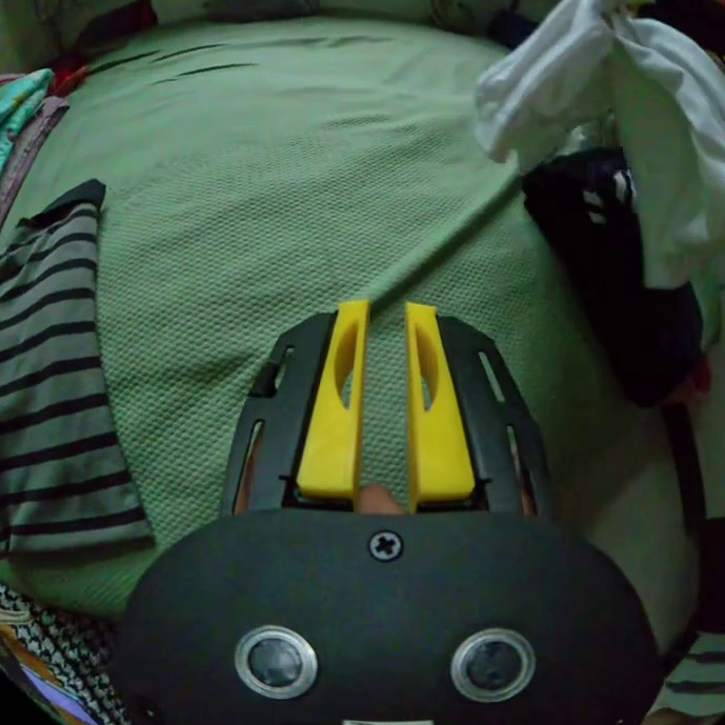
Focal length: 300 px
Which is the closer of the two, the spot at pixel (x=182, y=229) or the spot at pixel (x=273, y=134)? The spot at pixel (x=182, y=229)
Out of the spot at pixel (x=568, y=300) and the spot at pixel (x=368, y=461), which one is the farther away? The spot at pixel (x=568, y=300)
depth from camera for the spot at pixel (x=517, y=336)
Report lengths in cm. 34.7 cm
